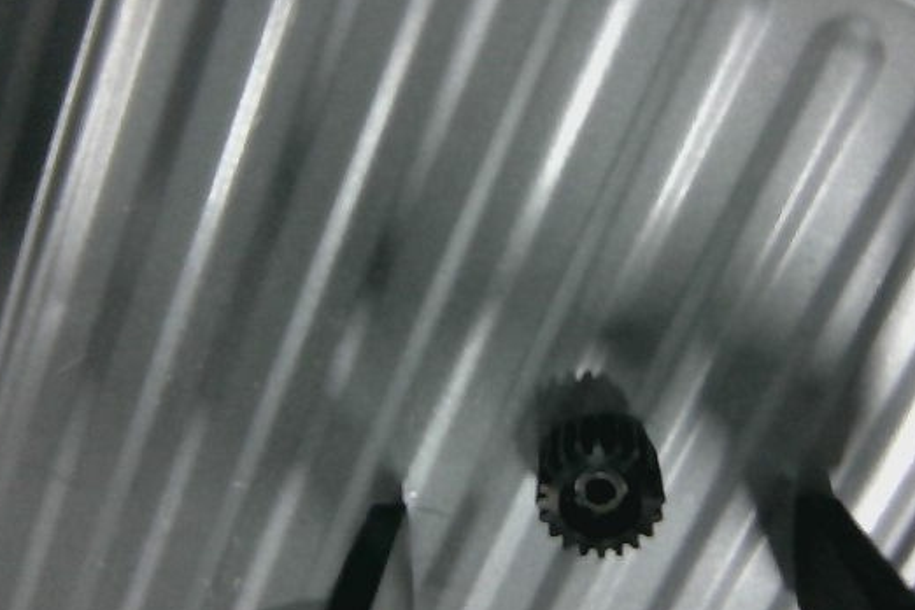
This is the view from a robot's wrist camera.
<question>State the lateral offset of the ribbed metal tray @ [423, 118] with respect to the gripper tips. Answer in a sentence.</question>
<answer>Taken left-right from the claw, the ribbed metal tray @ [423, 118] is located 0.031 m to the left.</answer>
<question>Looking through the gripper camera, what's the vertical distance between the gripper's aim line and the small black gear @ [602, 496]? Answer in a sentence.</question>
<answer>The TCP, moving up or down in the tool frame to center on the small black gear @ [602, 496], needs to go 0.019 m up.</answer>
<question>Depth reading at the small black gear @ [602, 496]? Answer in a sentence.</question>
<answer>The small black gear @ [602, 496] has a depth from the camera of 0.135 m.</answer>
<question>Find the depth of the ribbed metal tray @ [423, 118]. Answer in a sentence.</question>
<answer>In this image, the depth of the ribbed metal tray @ [423, 118] is roughly 0.131 m.</answer>
